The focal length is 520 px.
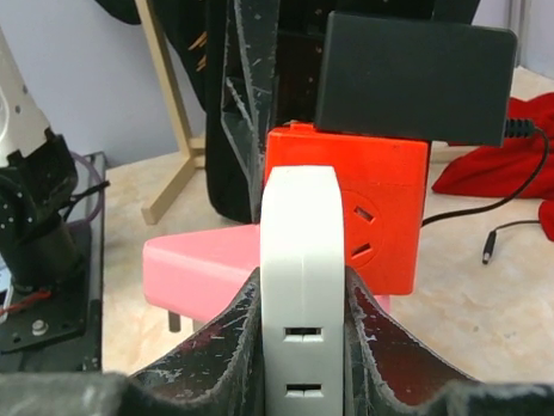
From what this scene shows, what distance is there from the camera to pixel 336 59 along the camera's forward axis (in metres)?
0.188

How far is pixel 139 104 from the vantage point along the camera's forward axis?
2.614 ft

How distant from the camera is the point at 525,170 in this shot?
0.518 meters

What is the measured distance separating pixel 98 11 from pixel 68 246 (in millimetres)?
365

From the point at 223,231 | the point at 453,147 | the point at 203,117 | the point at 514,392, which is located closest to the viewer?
the point at 514,392

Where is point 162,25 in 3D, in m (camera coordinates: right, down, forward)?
(-0.124, -0.201, 0.580)

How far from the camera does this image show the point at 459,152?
614 mm

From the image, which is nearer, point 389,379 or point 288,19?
point 389,379

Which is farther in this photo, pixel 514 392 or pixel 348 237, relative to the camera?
pixel 348 237

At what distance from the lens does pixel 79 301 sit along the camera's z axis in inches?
19.62

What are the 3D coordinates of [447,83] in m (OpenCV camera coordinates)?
(0.063, -0.046, 0.185)

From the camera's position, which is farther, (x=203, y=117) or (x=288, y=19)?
(x=203, y=117)

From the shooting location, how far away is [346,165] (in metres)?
0.185

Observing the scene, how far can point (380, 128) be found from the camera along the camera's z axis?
7.49 inches

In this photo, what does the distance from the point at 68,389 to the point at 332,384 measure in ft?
0.250

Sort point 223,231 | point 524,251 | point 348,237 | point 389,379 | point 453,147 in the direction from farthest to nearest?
point 453,147 > point 524,251 > point 223,231 > point 348,237 > point 389,379

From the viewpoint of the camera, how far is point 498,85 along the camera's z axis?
184 millimetres

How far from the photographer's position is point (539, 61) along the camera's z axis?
853 millimetres

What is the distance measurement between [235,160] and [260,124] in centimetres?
27.3

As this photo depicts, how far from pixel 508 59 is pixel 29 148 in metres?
0.403

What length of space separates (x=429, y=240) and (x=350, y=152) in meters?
0.345

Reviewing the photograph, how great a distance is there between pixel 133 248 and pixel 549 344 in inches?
16.60

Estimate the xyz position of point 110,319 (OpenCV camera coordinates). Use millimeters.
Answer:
(-151, 102, 486)
